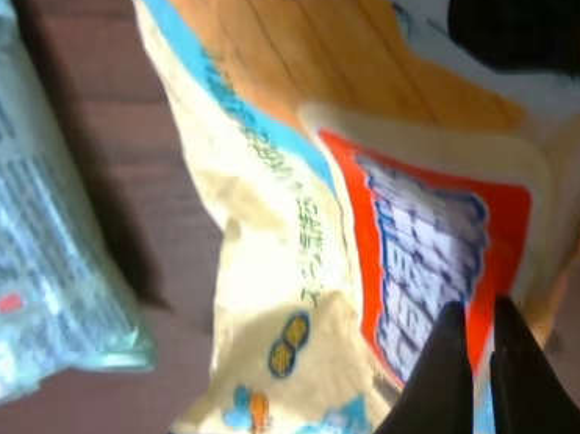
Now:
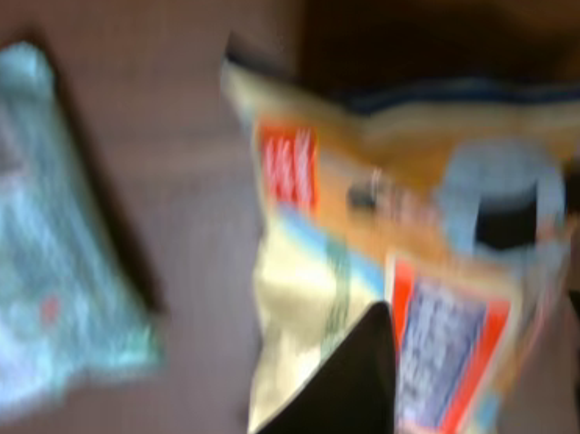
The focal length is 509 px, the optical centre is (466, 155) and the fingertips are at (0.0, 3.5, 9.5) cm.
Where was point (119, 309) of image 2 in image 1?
[99, 307]
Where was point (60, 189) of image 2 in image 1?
[21, 159]
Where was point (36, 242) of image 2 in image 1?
out of view
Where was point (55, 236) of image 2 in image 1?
[15, 220]
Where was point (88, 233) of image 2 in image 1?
[59, 214]
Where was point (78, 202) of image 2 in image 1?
[48, 176]
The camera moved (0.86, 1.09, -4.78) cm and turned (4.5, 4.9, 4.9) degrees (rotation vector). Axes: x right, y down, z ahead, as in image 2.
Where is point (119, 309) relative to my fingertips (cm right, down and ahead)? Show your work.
Match in image 1: (99, 307)
Lens distortion: small
Corrected for the turn = (99, 307) rotated by (-4.5, -4.9, -4.9) degrees = (33, 401)
Parallax in y = 401 - 309 = 92 px
Pixels from centre = 401 - 155 = 246 px
Depth = (focal length × move down - pixels from centre × move ahead) / parallax = (509 × 1.09 - 246 × (-4.78)) / 92 = (554.81 - (-1175.88)) / 92 = 1730.69 / 92 = 18.8 cm
Right of the camera = (x - centre x) × depth / focal length = (119 - 466) × 18.8 / 509 = -12.8 cm
Down from the camera = (y - centre y) × depth / focal length = (309 - 155) × 18.8 / 509 = 5.7 cm
From the fingertips = (right, down, depth) - fingertips = (-12.8, 5.7, 18.8) - (0.0, 3.5, 9.5) = (-12.8, 2.2, 9.3) cm
If I closed now, would that point be between the fingertips? no
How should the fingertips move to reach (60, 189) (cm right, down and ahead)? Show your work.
Match in image 1: (21, 159)
Lens distortion: small
Corrected for the turn = (21, 159) rotated by (-4.5, -4.9, -4.9) degrees = (-62, 245)
Parallax in x = -62 - 60 = -122 px
Pixels from centre = -62 - 466 = -528 px
Depth = (focal length × move right - pixels from centre × move ahead) / parallax = (509 × 0.86 - (-528) × (-4.78)) / (-122) = (437.74 - 2523.84) / (-122) = -2086.1 / (-122) = 17.1 cm
Right of the camera ≈ -13.8 cm
Down from the camera ≈ 1.2 cm
From the fingertips = (right, down, depth) - fingertips = (-13.8, 1.2, 17.1) - (0.0, 3.5, 9.5) = (-13.8, -2.3, 7.6) cm
If I closed now, would that point be between the fingertips? no
